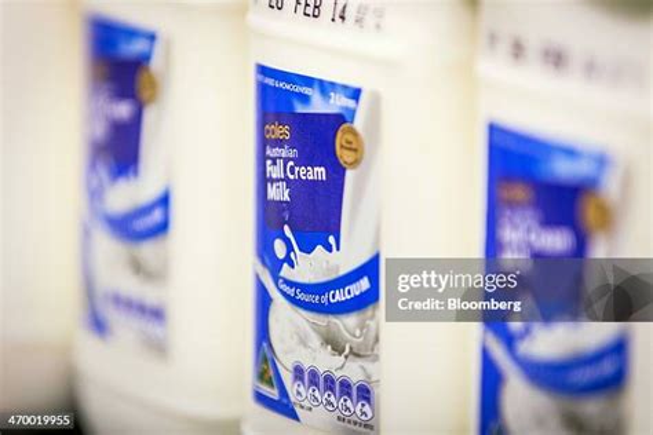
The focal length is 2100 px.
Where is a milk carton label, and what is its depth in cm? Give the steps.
Position in the image: (126, 187)
Opposite edges: (123, 25), (128, 344)
Size in the image = sqrt((128 - 123)**2 + (344 - 25)**2) = 319 px
Real size ~ 14.9 cm
Distance = focal length * real size / size in the image = 2100 * 14.9 / 319 = 98.1 cm
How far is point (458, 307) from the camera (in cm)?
84.7
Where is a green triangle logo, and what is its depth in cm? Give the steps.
Position in the image: (265, 372)
Opposite edges: (262, 344), (269, 394)
Size in the image = sqrt((269 - 262)**2 + (394 - 344)**2) = 50 px
Real size ~ 2.2 cm
Distance = focal length * real size / size in the image = 2100 * 2.2 / 50 = 92.4 cm
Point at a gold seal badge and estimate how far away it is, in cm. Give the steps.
Position in the image: (349, 146)
Opposite edges: (346, 124), (351, 168)
Size in the image = sqrt((351 - 346)**2 + (168 - 124)**2) = 44 px
Real size ~ 1.8 cm
Distance = focal length * real size / size in the image = 2100 * 1.8 / 44 = 85.9 cm
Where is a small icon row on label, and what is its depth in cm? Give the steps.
Position in the image: (332, 393)
Opposite edges: (292, 377), (374, 408)
Size in the image = sqrt((374 - 292)**2 + (408 - 377)**2) = 88 px
Real size ~ 3.6 cm
Distance = focal length * real size / size in the image = 2100 * 3.6 / 88 = 85.9 cm
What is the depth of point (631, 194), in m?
0.773
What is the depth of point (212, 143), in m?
0.944
